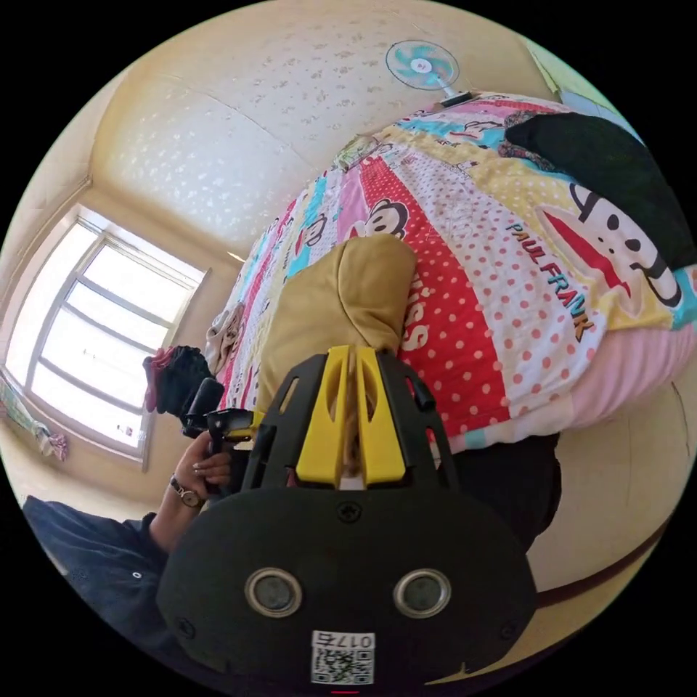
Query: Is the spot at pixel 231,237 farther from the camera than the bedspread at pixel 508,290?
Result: yep
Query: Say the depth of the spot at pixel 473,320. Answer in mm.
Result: 171 mm
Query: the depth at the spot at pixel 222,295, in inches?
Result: 67.6 in
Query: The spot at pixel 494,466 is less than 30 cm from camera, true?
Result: yep
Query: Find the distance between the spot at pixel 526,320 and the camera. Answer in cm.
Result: 13.6 cm
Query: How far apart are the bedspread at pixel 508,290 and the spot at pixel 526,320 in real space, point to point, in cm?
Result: 3.8 cm
